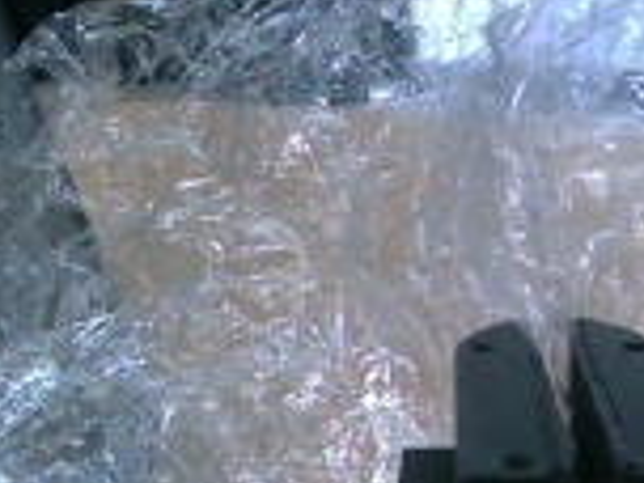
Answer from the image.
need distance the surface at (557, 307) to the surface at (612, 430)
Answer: 4 centimetres
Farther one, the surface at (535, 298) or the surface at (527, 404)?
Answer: The surface at (535, 298)
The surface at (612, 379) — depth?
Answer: 9 centimetres
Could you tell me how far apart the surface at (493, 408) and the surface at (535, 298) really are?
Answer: 3 centimetres
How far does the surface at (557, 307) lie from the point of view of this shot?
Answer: 11 centimetres
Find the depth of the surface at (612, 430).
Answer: 8 centimetres
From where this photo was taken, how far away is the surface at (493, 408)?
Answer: 8 centimetres
